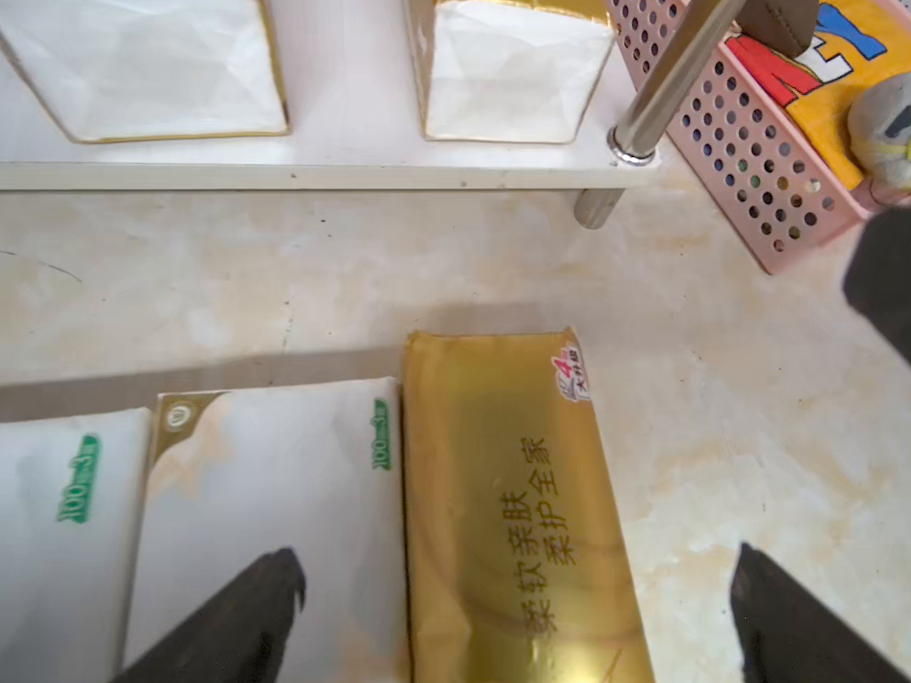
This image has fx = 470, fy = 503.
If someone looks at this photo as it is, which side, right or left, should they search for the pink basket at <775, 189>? right
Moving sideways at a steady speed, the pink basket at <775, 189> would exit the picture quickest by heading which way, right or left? right
